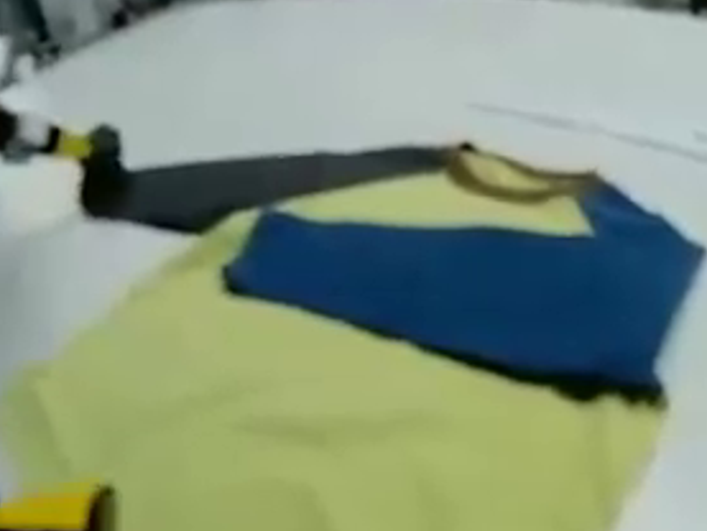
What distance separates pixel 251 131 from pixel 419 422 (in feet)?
1.438

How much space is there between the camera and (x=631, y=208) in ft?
1.212

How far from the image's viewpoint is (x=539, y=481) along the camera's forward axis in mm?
223

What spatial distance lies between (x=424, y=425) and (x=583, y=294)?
127mm

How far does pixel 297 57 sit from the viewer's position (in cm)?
82.0

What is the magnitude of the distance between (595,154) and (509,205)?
0.387 feet

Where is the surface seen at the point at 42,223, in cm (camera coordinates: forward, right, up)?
(54.7, -36.3, 4.5)

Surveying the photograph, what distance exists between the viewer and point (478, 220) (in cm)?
38.9

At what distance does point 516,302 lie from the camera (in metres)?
0.314

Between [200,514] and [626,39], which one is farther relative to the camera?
[626,39]

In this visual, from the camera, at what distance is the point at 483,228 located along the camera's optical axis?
0.375 meters

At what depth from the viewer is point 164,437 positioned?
28.5 centimetres

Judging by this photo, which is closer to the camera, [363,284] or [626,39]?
[363,284]

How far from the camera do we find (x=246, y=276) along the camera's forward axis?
15.05 inches

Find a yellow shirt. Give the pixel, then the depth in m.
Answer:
(335, 483), 0.246 m

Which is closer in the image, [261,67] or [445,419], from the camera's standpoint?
[445,419]

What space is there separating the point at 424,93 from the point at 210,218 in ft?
0.963

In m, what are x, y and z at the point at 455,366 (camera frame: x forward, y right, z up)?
(0.289, 0.056, -0.056)
